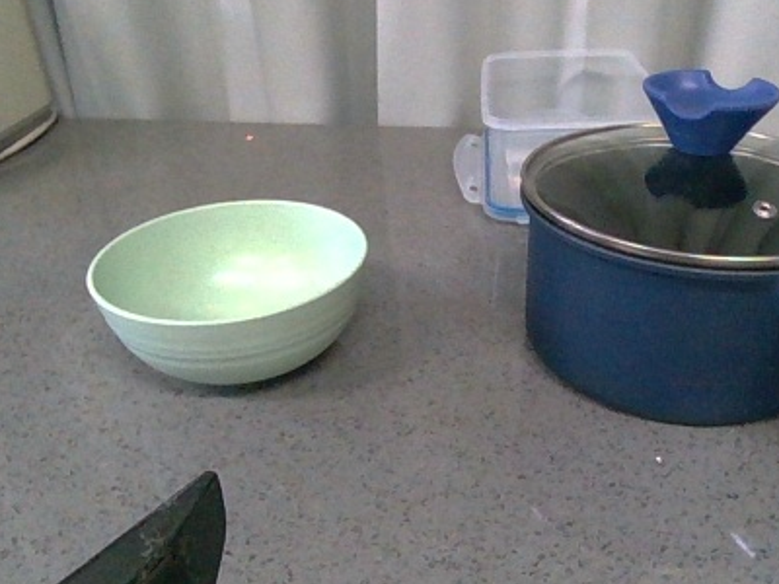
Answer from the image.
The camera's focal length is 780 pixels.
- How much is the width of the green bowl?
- 12.1cm
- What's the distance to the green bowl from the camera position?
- 42.9cm
